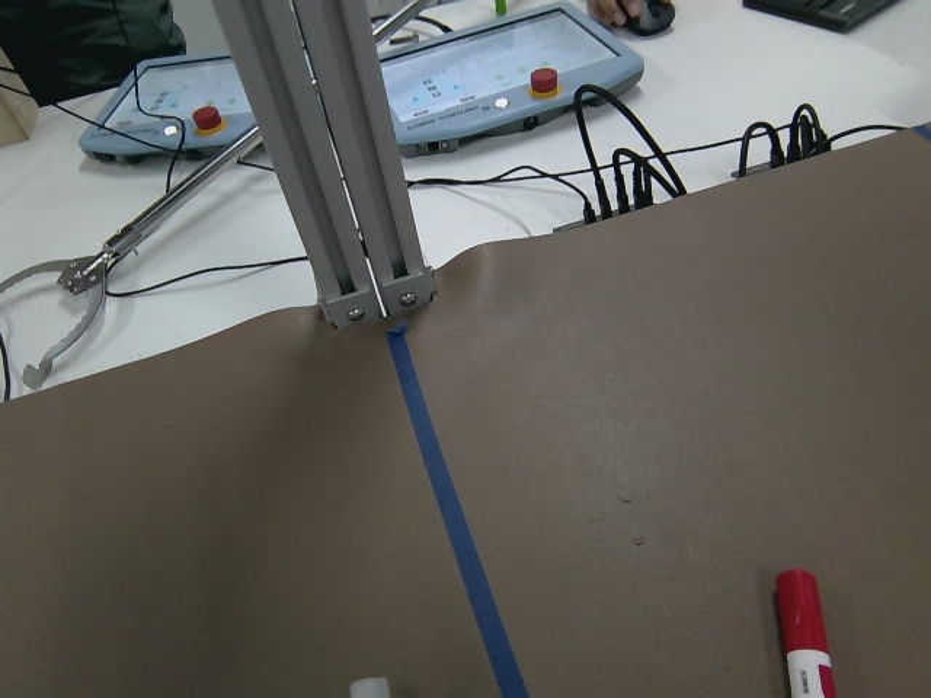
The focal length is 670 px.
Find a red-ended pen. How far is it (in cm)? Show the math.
Position in the image: (796, 585)
Edge pixels: (783, 638), (825, 631)
Size in the image = √((825 - 783)² + (638 - 631)²) = 43 px
Real size ≈ 1.6 cm
Depth = focal length · real size / size in the image = 670 · 1.6 / 43 = 24.9 cm
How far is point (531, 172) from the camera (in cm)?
67.2
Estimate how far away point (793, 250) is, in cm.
40.8
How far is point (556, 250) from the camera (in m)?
0.434
